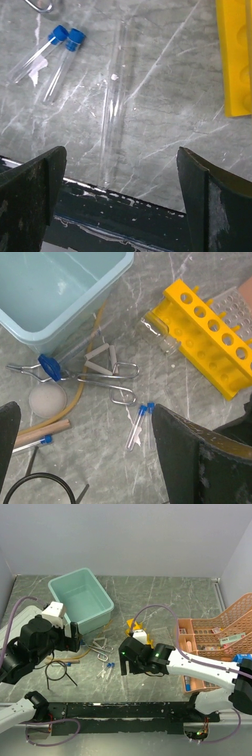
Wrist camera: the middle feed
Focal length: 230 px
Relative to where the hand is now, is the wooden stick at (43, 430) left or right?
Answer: Left, I think.
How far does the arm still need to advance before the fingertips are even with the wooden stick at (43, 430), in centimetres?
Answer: 9.2 centimetres from the fingertips.
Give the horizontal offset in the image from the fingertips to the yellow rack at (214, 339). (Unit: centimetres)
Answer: 19.8 centimetres right, more or less.
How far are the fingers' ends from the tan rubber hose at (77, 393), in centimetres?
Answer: Something like 25.8 centimetres.
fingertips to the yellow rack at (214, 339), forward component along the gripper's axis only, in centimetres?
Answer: 20.2 centimetres more.
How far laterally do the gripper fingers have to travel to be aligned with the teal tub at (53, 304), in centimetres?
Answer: Estimate: 7.6 centimetres left.
